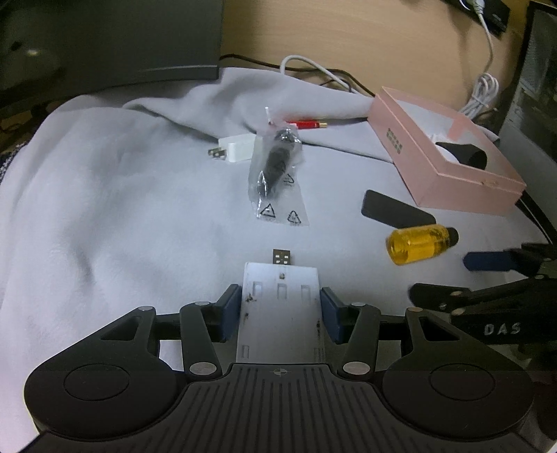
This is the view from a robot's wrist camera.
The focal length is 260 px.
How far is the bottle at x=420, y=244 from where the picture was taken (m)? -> It's roughly 0.190m from the lens.
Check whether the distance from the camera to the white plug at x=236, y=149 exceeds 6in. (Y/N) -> Y
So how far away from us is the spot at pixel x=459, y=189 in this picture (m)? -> Approximately 0.243m.
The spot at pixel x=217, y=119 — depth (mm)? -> 283mm or so.
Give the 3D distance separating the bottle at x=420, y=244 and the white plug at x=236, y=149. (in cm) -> Looks like 20.2cm.
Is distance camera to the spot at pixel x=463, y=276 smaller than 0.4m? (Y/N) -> Y
